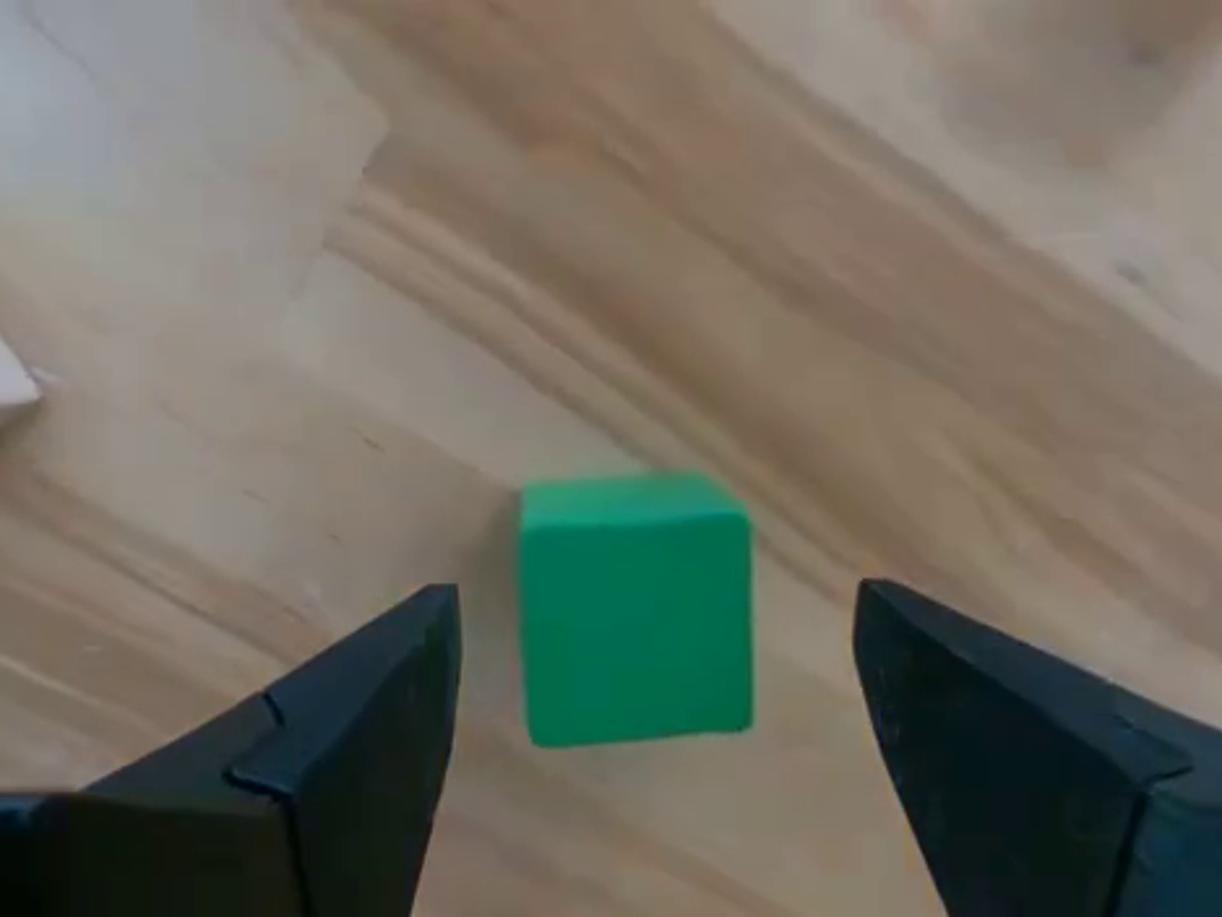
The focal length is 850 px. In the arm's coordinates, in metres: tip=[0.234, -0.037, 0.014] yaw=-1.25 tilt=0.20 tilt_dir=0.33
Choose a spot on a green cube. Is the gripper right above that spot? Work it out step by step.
Green cube: at (637, 642)
Going straight down, the gripper lands at: (668, 609)
Error right in the picture ≈ -0.003 m
Error up in the picture ≈ -0.004 m
Picture right, in the arm's axes = (cos(yaw), sin(yaw)) = (cos(-1.25), sin(-1.25)) = (0.315, -0.949)
Picture up, in the arm's axes = (-sin(yaw), cos(yaw)) = (0.949, 0.315)
Move = error right × picture right + error up × picture up = -0.003 × (0.315, -0.949) + (-0.004) × (0.949, 0.315) = (-0.005, 0.002) m
Target = tip + move = (0.234, -0.037) + (-0.005, 0.002) = (0.229, -0.035) m
Distance to move = √((-0.005)² + 0.002²) = 0.005 m
Lined up (within 0.02 m)? 0.005 < 0.02, so yes
